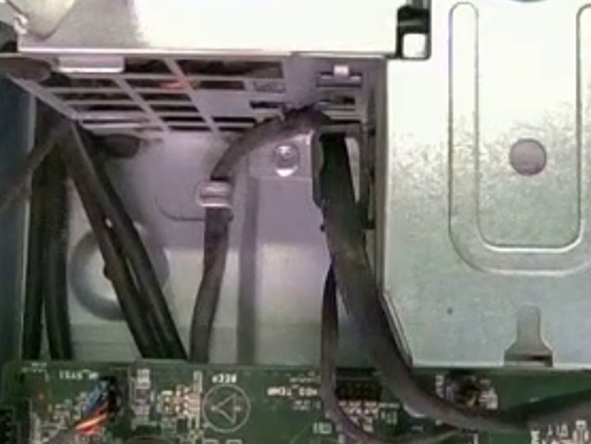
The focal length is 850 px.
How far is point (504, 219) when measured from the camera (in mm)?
142

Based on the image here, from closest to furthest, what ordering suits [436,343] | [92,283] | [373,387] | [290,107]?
[436,343] < [290,107] < [373,387] < [92,283]

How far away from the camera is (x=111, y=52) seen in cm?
14.8

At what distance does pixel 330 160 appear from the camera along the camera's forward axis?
16.3 centimetres

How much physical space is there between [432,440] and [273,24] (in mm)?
123

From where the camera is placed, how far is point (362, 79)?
0.159 metres

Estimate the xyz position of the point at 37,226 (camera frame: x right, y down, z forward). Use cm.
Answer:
(-7.3, 0.1, 24.0)

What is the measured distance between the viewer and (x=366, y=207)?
0.525 ft

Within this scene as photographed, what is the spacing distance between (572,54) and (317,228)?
0.107 metres

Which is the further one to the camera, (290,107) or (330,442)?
(330,442)

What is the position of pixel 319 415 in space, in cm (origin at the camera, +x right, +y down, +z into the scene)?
(0.6, 5.1, 22.2)

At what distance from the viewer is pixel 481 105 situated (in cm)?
14.4

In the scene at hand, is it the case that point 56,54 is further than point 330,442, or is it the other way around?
point 330,442

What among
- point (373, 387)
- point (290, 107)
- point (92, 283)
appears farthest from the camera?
point (92, 283)

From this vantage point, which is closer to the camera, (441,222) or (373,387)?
(441,222)

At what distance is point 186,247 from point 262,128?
0.048 metres

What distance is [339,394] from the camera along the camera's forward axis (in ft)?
0.726

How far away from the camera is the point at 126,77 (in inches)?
6.61

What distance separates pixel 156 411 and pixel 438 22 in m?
0.130

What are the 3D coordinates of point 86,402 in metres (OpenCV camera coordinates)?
(-0.055, 0.048, 0.223)

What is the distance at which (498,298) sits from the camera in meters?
0.141

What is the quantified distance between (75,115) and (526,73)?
11.4 centimetres

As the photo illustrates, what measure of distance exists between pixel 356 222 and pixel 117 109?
0.076 m
